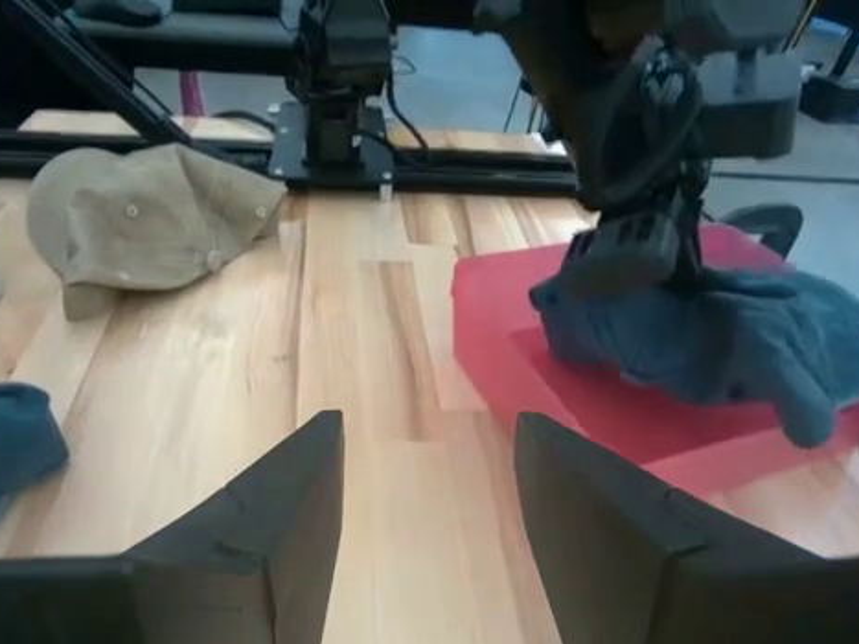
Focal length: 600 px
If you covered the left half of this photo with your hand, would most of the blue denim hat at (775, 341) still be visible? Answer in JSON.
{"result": "yes"}
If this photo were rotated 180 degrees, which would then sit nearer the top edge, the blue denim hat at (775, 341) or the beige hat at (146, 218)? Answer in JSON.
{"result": "the blue denim hat"}
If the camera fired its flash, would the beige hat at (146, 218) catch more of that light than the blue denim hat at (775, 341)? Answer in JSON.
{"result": "no"}
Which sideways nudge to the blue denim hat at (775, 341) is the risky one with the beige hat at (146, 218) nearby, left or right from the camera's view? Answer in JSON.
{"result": "left"}
